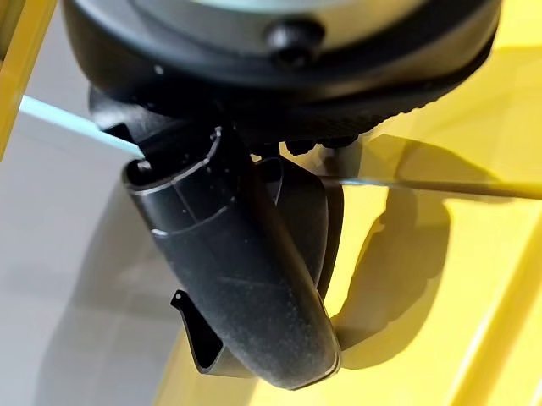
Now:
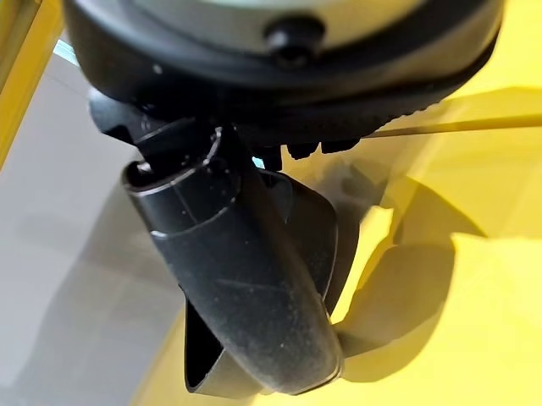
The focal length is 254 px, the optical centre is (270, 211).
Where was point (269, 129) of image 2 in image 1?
on the gripper
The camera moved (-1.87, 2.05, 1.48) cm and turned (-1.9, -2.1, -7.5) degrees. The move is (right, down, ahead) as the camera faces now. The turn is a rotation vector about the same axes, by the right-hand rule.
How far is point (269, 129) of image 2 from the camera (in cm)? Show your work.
Match in image 1: it moves with the camera, so can't triangulate
Estimated depth: about 6.4 cm
